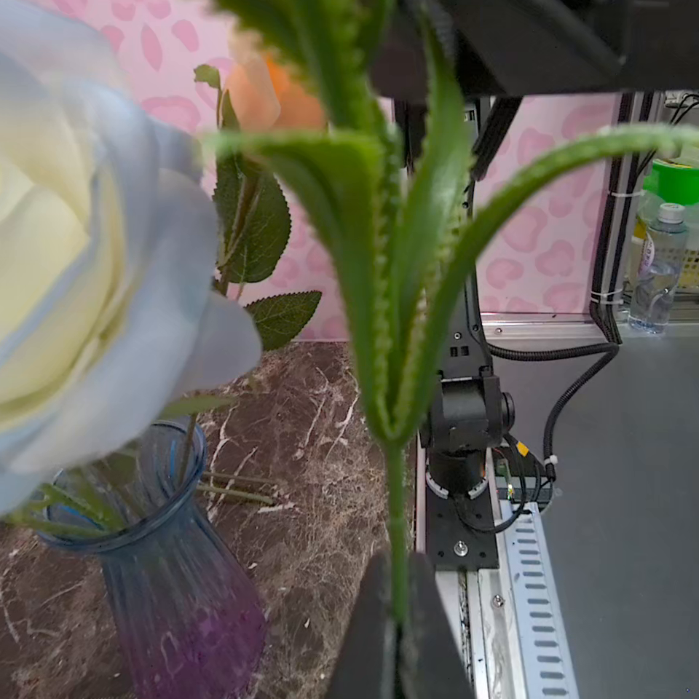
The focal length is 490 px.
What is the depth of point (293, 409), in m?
0.664
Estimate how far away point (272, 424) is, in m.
0.642
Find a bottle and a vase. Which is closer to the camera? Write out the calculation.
Bottle: pixel (662, 249), depth ≈ 69.3 cm
Vase: pixel (182, 595), depth ≈ 33.4 cm
Depths: 33.4 < 69.3
Closer: vase
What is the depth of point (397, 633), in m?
0.072
